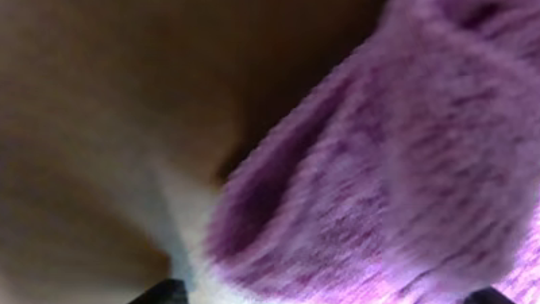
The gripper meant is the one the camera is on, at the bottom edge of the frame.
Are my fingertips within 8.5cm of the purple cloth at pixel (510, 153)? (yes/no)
Yes.
